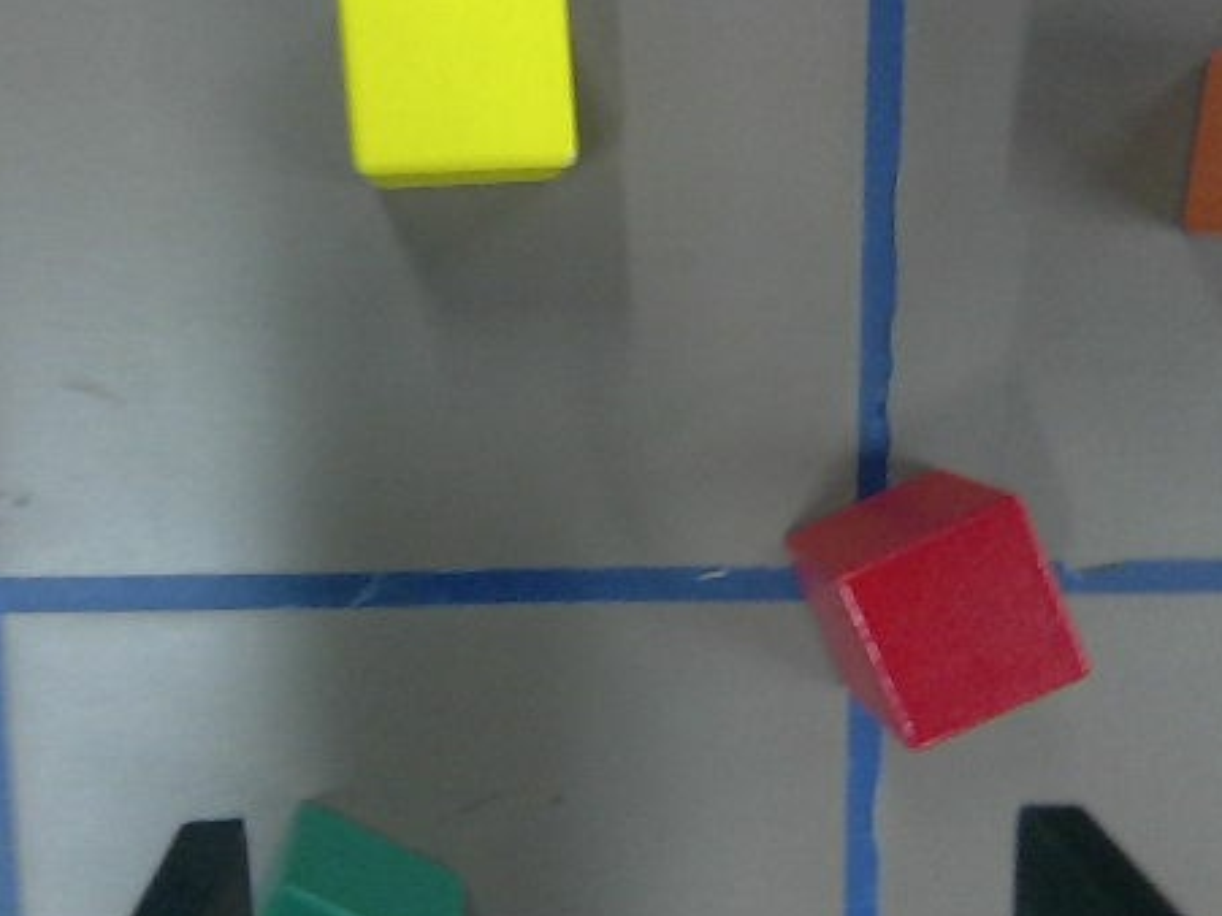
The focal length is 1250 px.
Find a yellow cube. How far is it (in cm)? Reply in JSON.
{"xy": [453, 28], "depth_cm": 31.5}
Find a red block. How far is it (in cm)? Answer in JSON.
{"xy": [930, 584], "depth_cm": 33.1}
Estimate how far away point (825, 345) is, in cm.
40.3
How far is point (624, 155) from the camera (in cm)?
39.2
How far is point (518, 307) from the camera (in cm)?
39.9
